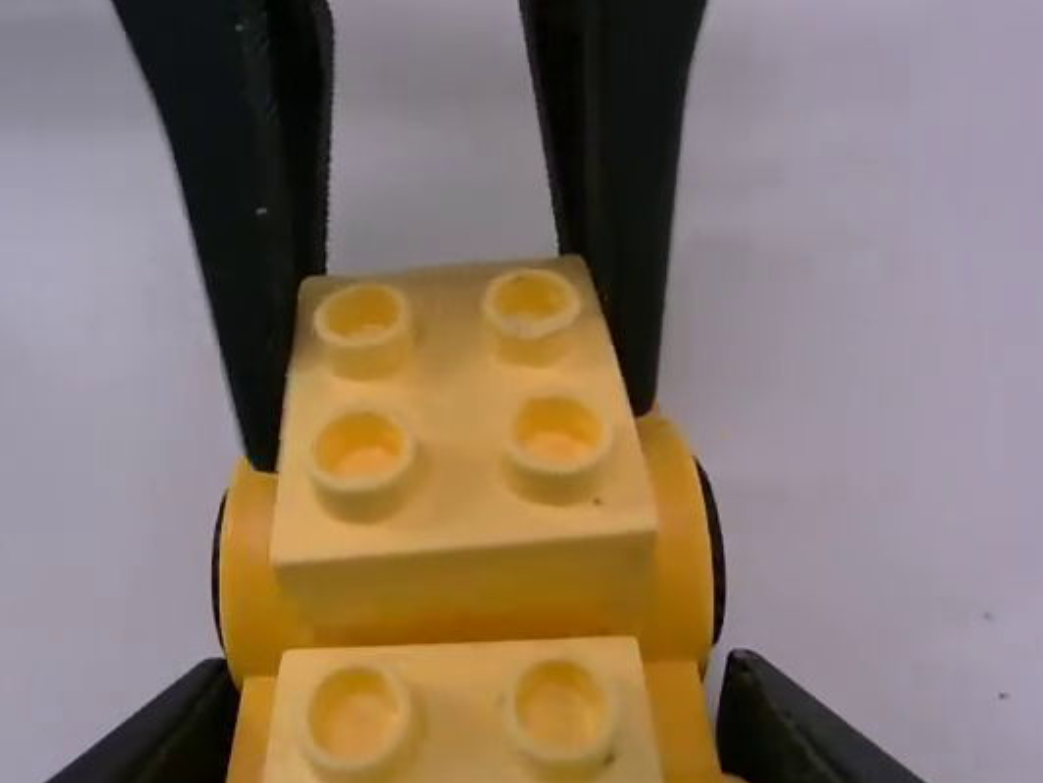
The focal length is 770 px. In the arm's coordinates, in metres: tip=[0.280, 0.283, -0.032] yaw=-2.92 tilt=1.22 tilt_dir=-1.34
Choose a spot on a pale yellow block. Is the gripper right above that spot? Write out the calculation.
Pale yellow block: pixel (406, 772)
Where the gripper would land: (478, 699)
Gap right in the picture ~ -0.004 m
Gap up in the picture ~ -0.019 m
Picture right, in the arm's axes = (cos(yaw), sin(yaw)) = (cos(-2.92), sin(-2.92)) = (-0.976, -0.220)
Picture up, in the arm's axes = (-sin(yaw), cos(yaw)) = (0.220, -0.976)
Move = gap right * picture right + gap up * picture up = -0.004 * (-0.976, -0.220) + (-0.019) * (0.220, -0.976) = (0.000, 0.019) m
Target = tip + move = (0.280, 0.283) + (0.000, 0.019) = (0.280, 0.302) m
Distance to move = sqrt(0.000**2 + 0.019**2) = 0.019 m
Lined up (within 0.02 m)? 0.019 < 0.02, so yes
